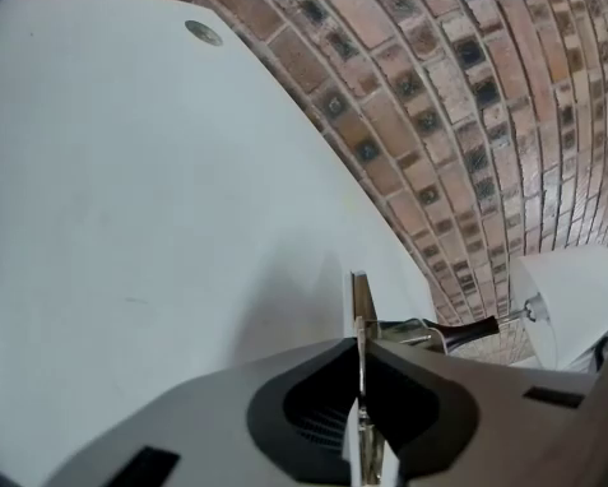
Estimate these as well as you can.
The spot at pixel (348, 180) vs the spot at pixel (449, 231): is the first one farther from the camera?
No.
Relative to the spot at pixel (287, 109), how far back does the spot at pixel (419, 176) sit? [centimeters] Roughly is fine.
7
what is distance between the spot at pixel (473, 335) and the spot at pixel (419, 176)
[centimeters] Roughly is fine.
32
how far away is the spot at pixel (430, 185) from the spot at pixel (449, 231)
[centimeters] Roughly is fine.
14
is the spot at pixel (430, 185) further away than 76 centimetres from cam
No.
